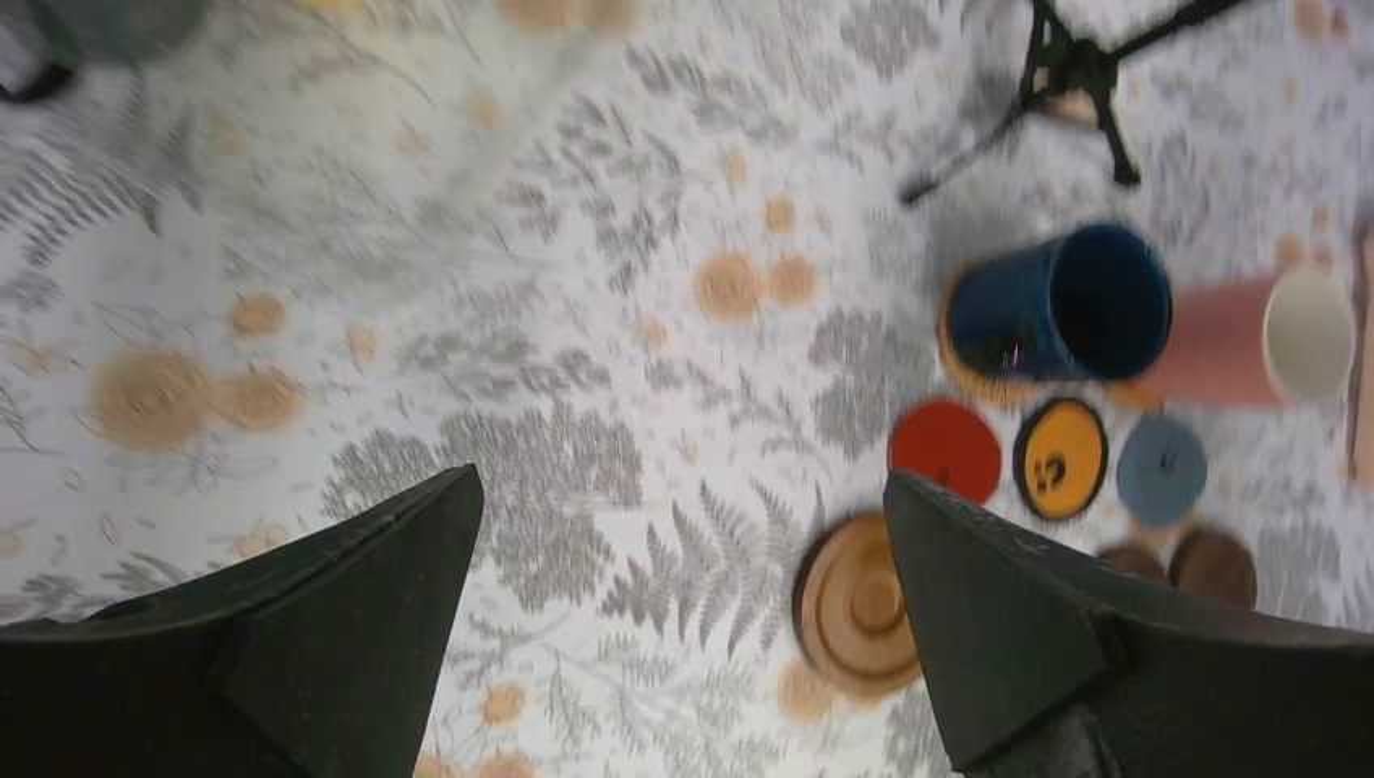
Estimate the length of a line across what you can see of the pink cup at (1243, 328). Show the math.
Real span ~ 7.2 cm
Edges: (1243, 282), (1243, 404)
Span in pixels = 404 - 282 = 122 px
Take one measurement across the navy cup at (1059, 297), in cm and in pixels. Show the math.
Real span ~ 7.5 cm
Edges: (1059, 237), (1059, 380)
Span in pixels = 380 - 237 = 143 px
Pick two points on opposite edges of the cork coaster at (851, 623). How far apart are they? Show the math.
Real span ~ 10.3 cm
Edges: (830, 534), (871, 696)
Span in pixels = sqrt((871 - 830)**2 + (696 - 534)**2) = 167 px
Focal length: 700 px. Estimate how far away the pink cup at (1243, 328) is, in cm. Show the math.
Distance from the camera = focal length * real span / span in pixels = 700 * 7.2 / 122 = 41.3 cm
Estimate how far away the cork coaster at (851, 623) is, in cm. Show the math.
Distance from the camera = focal length * real span / span in pixels = 700 * 10.3 / 167 = 43.2 cm
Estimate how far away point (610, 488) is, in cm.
37.0
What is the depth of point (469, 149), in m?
0.348
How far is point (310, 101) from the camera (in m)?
0.324
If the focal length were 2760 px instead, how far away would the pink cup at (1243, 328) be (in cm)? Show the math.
Distance from the camera = focal length * real span / span in pixels = 2760 * 7.2 / 122 = 162.9 cm
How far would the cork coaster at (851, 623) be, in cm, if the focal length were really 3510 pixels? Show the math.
Distance from the camera = focal length * real span / span in pixels = 3510 * 10.3 / 167 = 216.5 cm
